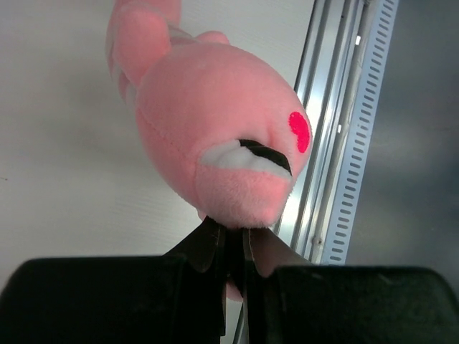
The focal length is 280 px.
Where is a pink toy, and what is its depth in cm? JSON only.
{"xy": [224, 123], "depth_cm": 10.5}
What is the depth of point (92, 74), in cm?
28.7
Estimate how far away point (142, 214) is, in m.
0.30
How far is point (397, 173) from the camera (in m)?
0.42
